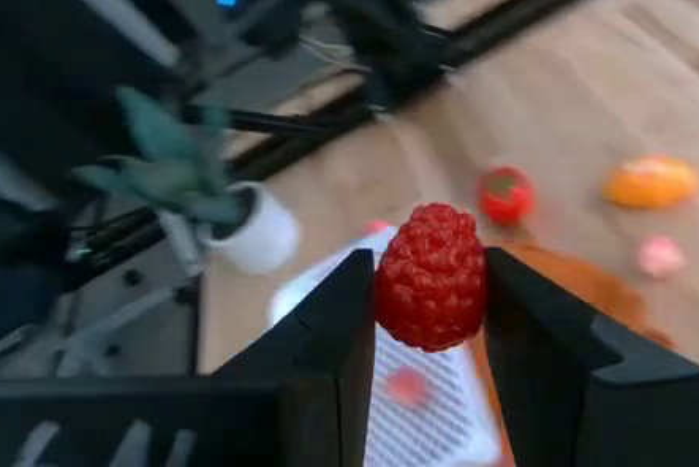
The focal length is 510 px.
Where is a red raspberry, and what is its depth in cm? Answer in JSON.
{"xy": [429, 276], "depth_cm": 9.4}
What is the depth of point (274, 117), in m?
0.701
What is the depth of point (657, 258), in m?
0.406
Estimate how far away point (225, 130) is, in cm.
56.8
